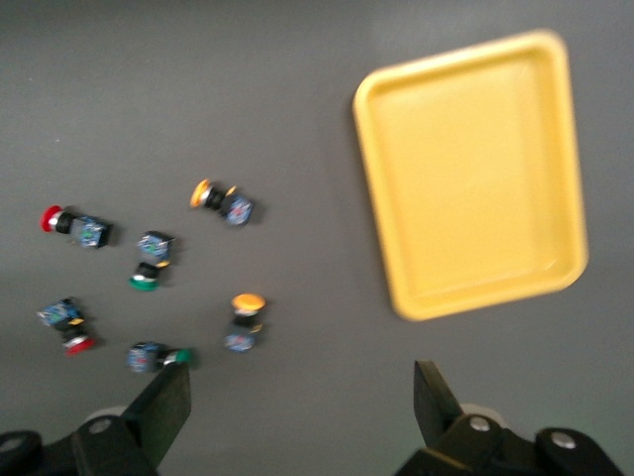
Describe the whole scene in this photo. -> Six small items with red, green or orange-yellow round caps lie scattered on the left side of a grey surface. An empty yellow tray sits at the upper right. Two black gripper fingers reach in from the bottom edge.
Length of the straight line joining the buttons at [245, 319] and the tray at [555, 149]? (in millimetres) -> Approximately 478 mm.
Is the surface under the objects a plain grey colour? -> Yes, it's plain grey.
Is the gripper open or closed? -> The gripper is open, with its two fingers spread apart.
